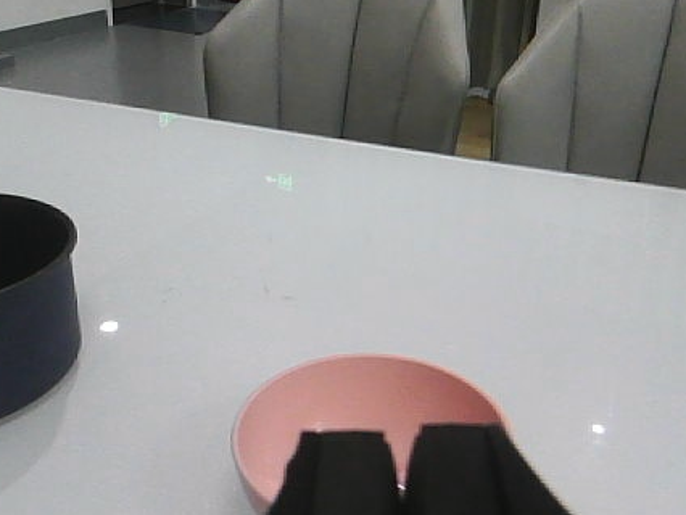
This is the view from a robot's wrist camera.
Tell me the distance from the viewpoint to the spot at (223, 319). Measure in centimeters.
58.7cm
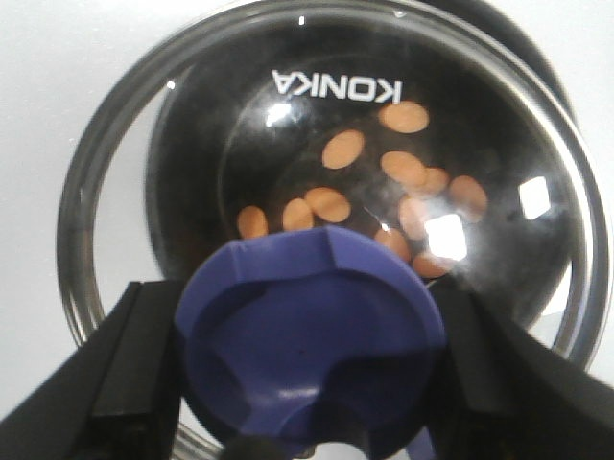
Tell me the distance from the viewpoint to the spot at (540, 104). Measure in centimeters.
17.2cm
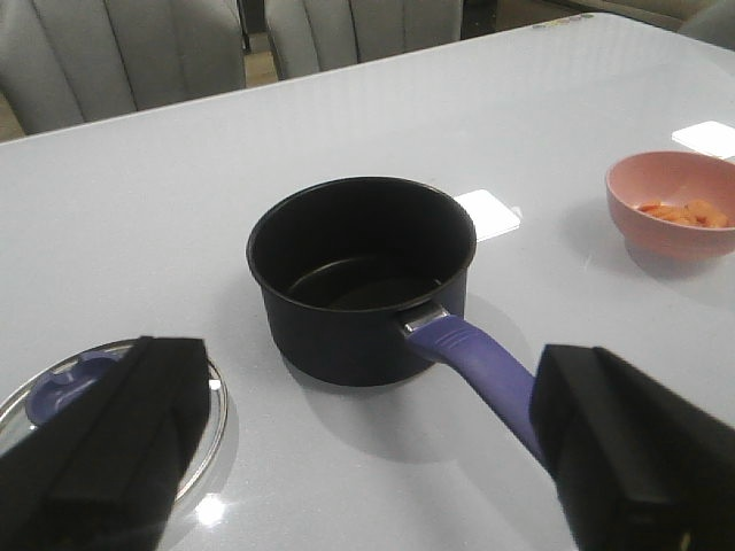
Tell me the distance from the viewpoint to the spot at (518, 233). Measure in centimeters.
54.9cm
